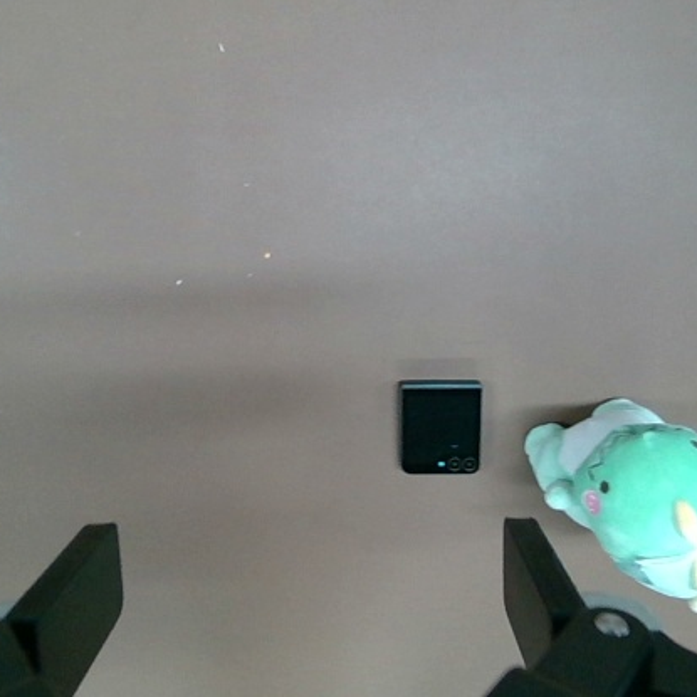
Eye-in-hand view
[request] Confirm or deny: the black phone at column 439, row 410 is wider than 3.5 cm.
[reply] Yes.
